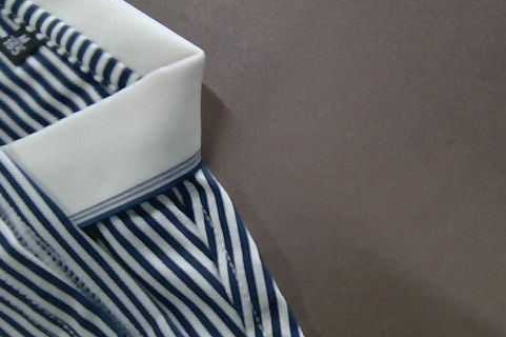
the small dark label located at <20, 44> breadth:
1.3 centimeters.
